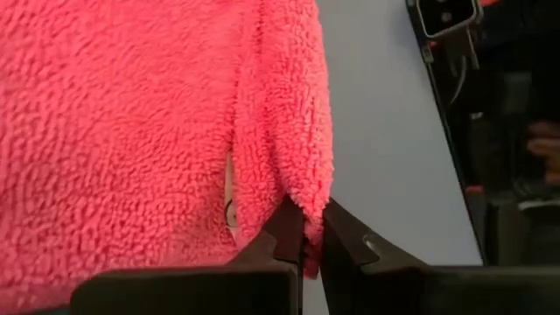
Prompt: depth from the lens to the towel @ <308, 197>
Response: The camera is 9.2 centimeters from the towel @ <308, 197>.

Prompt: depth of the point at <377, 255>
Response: The camera is 6.2 centimeters from the point at <377, 255>.

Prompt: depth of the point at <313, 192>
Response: The camera is 9.2 centimeters from the point at <313, 192>.

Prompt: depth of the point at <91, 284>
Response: The camera is 3.6 centimeters from the point at <91, 284>.

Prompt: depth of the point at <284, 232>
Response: The camera is 7.4 centimeters from the point at <284, 232>.

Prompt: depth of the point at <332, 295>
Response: The camera is 7.7 centimeters from the point at <332, 295>.

